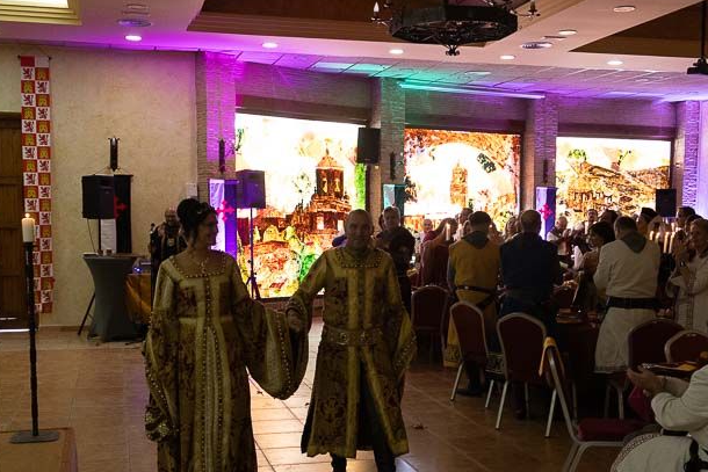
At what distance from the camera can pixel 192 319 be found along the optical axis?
15.4 feet

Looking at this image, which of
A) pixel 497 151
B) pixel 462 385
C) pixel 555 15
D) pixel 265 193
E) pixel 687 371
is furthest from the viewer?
pixel 497 151

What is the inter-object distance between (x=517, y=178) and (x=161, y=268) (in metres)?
13.7

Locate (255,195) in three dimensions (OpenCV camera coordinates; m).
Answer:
(-1.33, -0.54, 12.06)

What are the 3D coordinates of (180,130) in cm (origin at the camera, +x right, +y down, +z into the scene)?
(-246, -148, 1268)

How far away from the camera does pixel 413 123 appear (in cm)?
1653

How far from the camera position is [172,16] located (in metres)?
10.3

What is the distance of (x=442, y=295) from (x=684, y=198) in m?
11.6

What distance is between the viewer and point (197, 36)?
11407 mm

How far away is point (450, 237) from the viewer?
1202 centimetres

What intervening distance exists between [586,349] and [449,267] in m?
1.64

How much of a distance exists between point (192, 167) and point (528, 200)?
756 centimetres

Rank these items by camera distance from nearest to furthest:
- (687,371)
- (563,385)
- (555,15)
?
(687,371) < (563,385) < (555,15)

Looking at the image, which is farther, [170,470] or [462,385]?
[462,385]

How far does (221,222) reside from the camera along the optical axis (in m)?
13.2

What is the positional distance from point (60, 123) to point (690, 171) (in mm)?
12605

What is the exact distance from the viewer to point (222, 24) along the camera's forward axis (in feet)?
36.3

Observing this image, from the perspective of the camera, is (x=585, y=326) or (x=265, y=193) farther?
(x=265, y=193)

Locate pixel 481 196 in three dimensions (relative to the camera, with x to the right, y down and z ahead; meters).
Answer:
(2.51, -0.76, 17.46)

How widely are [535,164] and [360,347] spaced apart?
1312 cm

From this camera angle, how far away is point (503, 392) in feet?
21.0

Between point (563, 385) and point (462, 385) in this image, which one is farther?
point (462, 385)

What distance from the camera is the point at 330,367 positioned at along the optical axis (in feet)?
16.2
